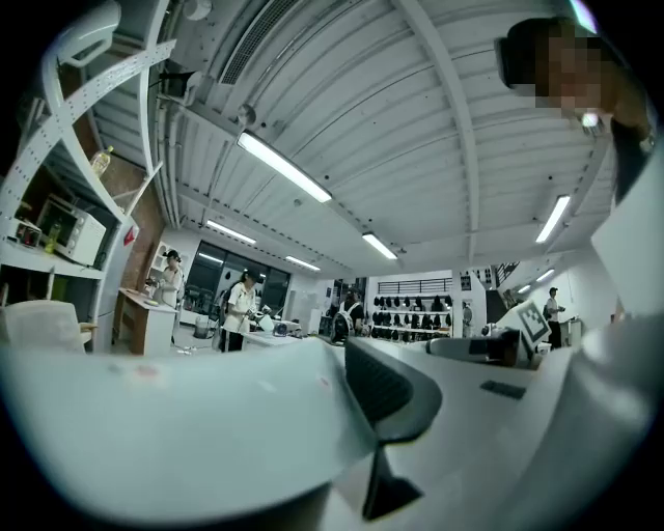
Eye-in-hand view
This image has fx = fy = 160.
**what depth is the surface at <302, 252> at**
438.1 cm

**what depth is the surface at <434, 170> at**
157.8 cm

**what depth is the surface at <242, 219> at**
318.6 cm

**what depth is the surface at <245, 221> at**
323.6 cm

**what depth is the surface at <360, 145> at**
150.8 cm

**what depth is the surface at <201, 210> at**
303.5 cm

